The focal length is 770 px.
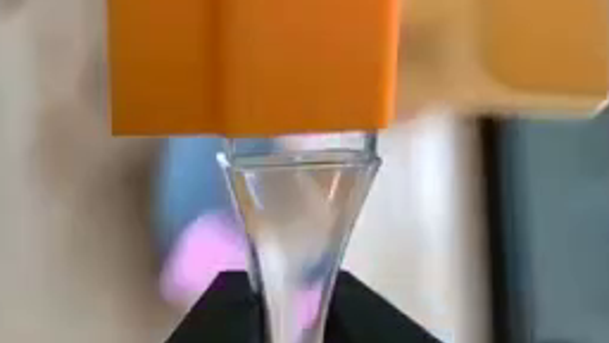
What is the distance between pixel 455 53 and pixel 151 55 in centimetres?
37.0

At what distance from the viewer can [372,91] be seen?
0.086m

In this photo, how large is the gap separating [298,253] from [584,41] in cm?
34.4

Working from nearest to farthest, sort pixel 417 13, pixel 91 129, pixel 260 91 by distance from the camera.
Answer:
pixel 260 91 < pixel 91 129 < pixel 417 13

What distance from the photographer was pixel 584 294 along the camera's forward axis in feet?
7.497

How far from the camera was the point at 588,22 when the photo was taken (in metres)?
0.400

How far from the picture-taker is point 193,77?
3.32 inches

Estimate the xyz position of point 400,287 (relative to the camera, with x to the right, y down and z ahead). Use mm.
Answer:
(48, 59, 404)

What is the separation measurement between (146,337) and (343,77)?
23.4cm

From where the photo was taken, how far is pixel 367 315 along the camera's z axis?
9.1 centimetres

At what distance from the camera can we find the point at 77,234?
0.279 m

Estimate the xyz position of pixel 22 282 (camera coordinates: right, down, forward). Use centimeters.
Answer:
(-9.9, 3.9, 26.3)

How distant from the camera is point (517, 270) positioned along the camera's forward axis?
0.460 metres

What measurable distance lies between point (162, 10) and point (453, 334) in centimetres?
37.6

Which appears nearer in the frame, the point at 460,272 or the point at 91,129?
the point at 91,129

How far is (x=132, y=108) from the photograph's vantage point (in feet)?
0.277

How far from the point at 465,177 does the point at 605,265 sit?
2.110m

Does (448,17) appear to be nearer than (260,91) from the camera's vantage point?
No

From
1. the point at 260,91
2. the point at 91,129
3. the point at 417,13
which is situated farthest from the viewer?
the point at 417,13

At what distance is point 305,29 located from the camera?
8.3 centimetres

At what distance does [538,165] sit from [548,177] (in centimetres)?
5.9

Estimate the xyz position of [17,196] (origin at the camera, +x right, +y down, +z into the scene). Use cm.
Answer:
(-10.1, 0.9, 26.3)
